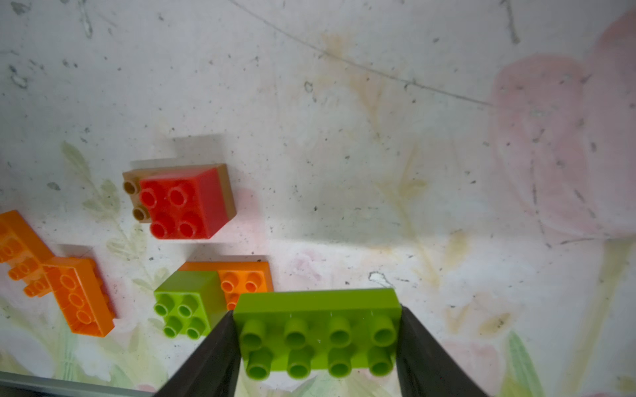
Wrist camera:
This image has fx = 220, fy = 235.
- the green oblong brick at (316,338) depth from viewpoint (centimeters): 8.6
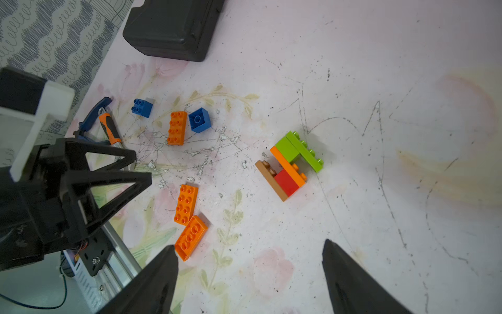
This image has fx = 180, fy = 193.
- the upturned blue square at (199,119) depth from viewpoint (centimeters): 32.8
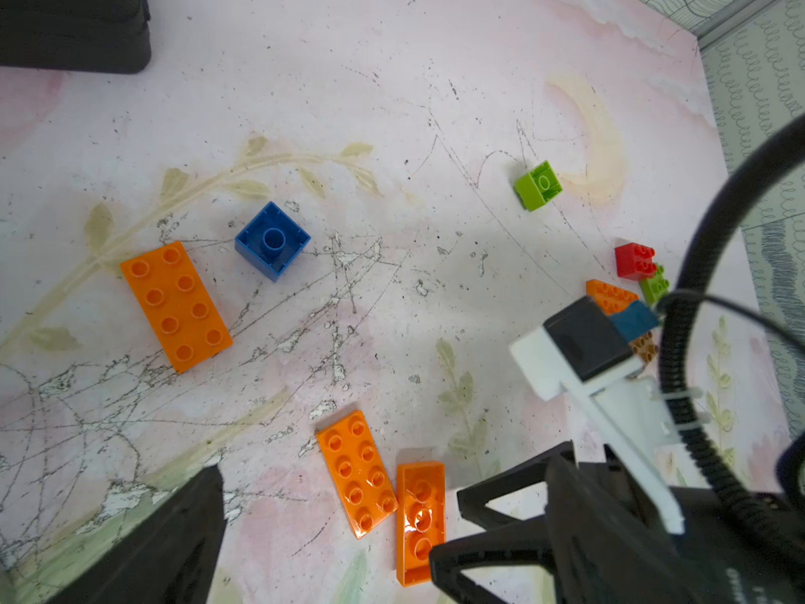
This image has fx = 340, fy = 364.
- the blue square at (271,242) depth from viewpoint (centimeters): 21.0
